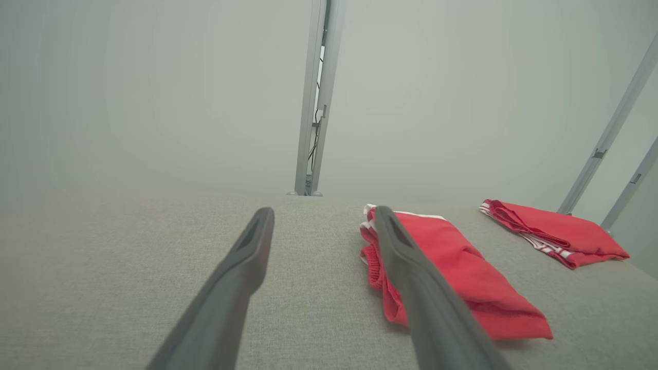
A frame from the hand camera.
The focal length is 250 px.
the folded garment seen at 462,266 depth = 26 cm
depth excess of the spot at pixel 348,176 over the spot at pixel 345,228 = 41 cm
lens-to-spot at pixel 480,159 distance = 82 cm
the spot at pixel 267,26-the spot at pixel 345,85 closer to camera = The spot at pixel 267,26
